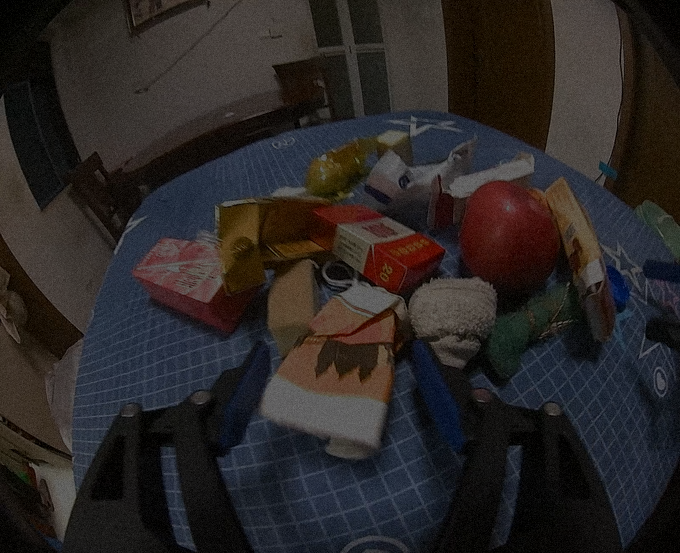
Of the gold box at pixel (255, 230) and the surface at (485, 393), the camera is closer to the surface at (485, 393).
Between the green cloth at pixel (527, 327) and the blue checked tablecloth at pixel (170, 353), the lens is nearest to the green cloth.
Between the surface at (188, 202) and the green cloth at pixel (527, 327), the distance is 46cm.
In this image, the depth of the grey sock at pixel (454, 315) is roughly 12cm.
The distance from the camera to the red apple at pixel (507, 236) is 13cm.
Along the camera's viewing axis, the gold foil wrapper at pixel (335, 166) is 27cm out.
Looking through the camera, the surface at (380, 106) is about 211cm away.
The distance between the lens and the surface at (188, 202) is 36cm.
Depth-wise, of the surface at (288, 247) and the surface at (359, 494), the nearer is the surface at (359, 494).
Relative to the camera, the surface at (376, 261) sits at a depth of 16cm.
